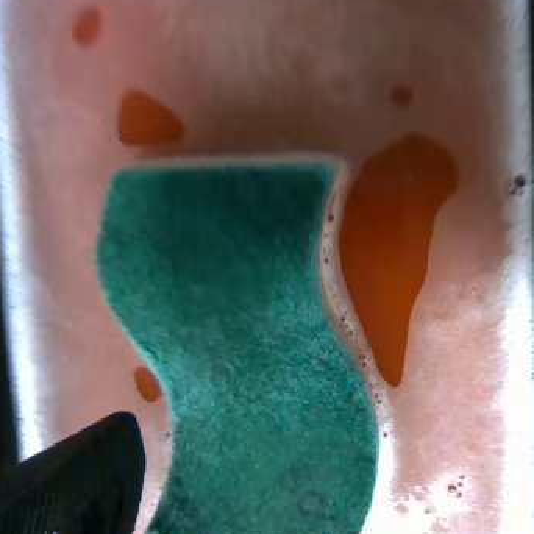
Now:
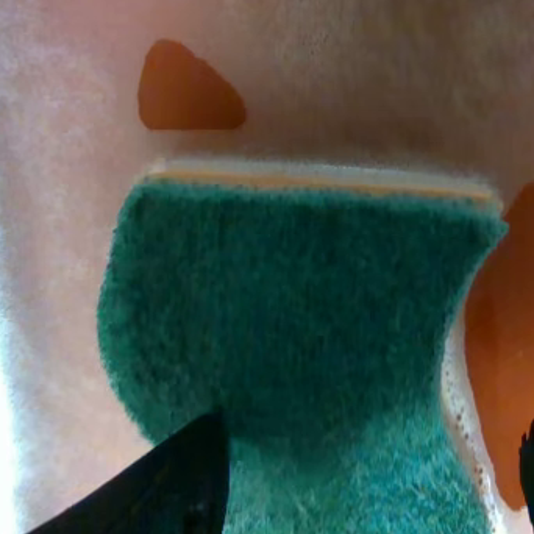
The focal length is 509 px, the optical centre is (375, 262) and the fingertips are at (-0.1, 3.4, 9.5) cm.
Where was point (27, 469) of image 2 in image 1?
[50, 384]
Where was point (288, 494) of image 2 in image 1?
[220, 358]
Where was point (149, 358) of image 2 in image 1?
[128, 277]
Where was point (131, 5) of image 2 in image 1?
[111, 72]
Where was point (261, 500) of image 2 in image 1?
[204, 369]
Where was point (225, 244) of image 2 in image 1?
[170, 200]
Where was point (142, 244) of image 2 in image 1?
[121, 205]
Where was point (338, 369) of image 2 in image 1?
[244, 271]
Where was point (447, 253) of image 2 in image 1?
[302, 193]
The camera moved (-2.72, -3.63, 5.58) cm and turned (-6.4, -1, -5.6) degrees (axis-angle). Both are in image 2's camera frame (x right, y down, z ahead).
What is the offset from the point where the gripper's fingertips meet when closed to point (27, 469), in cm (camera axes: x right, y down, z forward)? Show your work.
Match in image 1: (50, 384)
Lens distortion: small
With the camera's turn undone = (50, 384) rotated by (6.4, 1, 5.6) degrees = (60, 294)
Disparity in y = 294 - 469 = -175 px
Pixels from centre = 294 - 262 = 32 px
Depth = (focal length * move down - pixels from centre * move ahead) / disparity = (509 * (-3.63) - 32 * 5.58) / (-175) = (-1847.67 - 178.56) / (-175) = -2026.23 / (-175) = 11.6 cm
Right of the camera ≈ -8.1 cm
Down from the camera ≈ 4.8 cm
From the fingertips = (right, down, depth) - fingertips = (-8.1, 4.8, 11.6) - (-0.1, 3.4, 9.5) = (-8.0, 1.4, 2.1) cm
Would the fingertips close on that exact spot? no
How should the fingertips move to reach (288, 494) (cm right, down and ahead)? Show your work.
Match in image 1: (220, 358)
Lens distortion: small
With the camera's turn undone = (220, 358) rotated by (6.4, 1, 5.6) degrees = (226, 285)
Disparity in y = 285 - 494 = -209 px
Pixels from centre = 285 - 262 = 23 px
Depth = (focal length * move down - pixels from centre * move ahead) / disparity = (509 * (-3.63) - 23 * 5.58) / (-209) = (-1847.67 - 128.34) / (-209) = -1976.01 / (-209) = 9.5 cm
Right of the camera = (x - centre x) * depth / focal length = (288 - 375) * 9.5 / 509 = -1.6 cm
Down from the camera = (y - centre y) * depth / focal length = (494 - 262) * 9.5 / 509 = 4.3 cm
From the fingertips = (right, down, depth) - fingertips = (-1.6, 4.3, 9.5) - (-0.1, 3.4, 9.5) = (-1.5, 0.9, 0.0) cm
Would the fingertips close on that exact spot? yes
